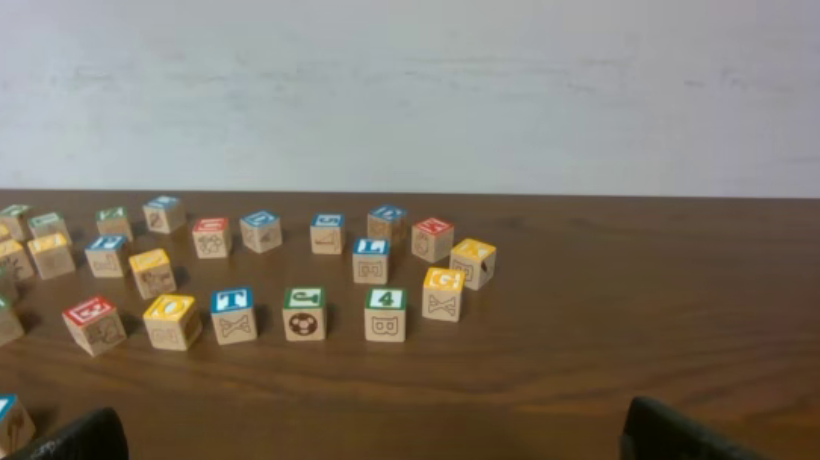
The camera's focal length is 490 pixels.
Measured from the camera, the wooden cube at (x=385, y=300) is 0.367 metres away.
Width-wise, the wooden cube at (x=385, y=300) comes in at 0.030 metres.
